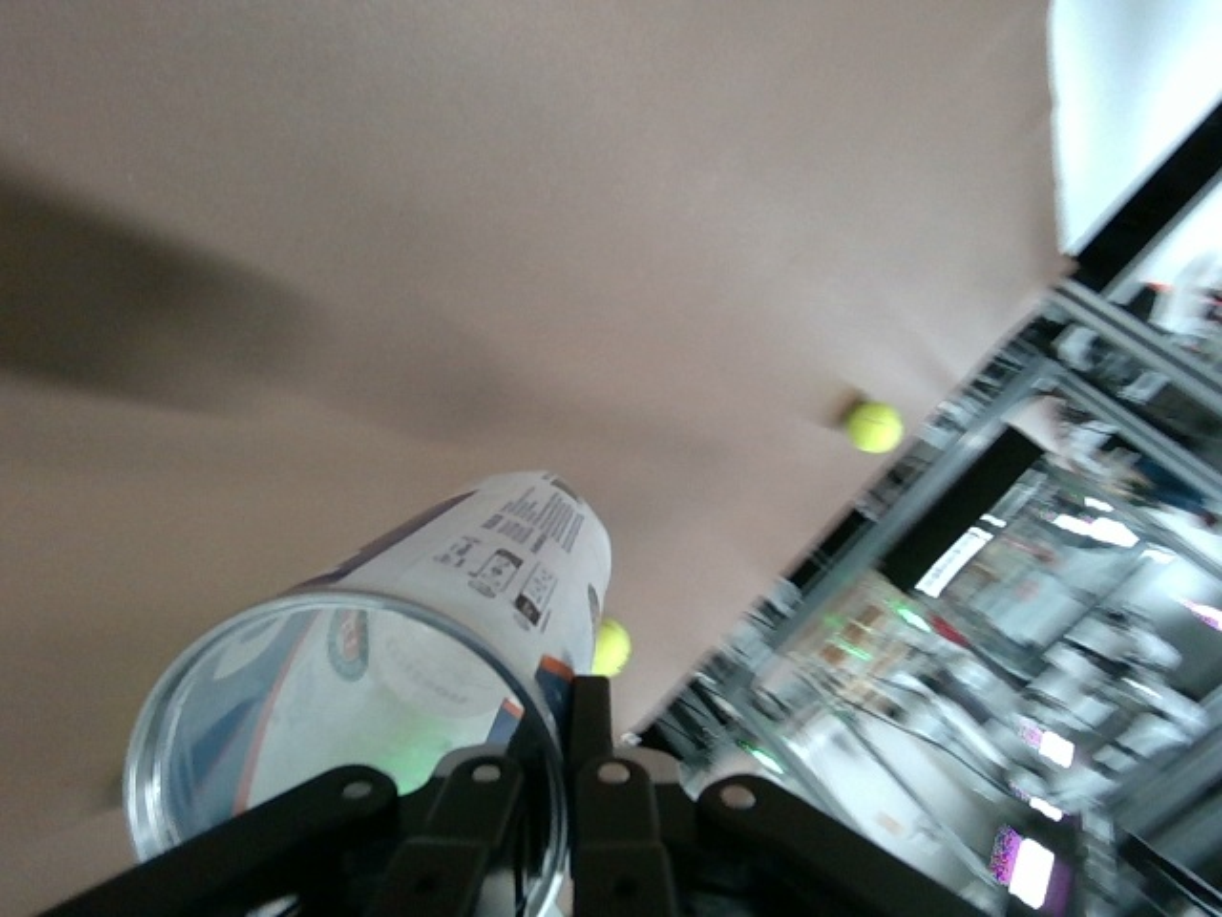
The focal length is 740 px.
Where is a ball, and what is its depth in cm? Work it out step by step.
Location: (875, 425)
Endpoints: (846, 427), (902, 427)
Size in pixels = 902 − 846 = 56 px
Real size ≈ 6.7 cm
Distance = focal length × real size / size in pixels = 740 × 6.7 / 56 = 88.5 cm
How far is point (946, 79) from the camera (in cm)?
57.7
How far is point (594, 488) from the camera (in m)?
0.67
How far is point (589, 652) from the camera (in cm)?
17.2
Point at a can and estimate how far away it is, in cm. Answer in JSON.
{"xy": [252, 711], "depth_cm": 16.7}
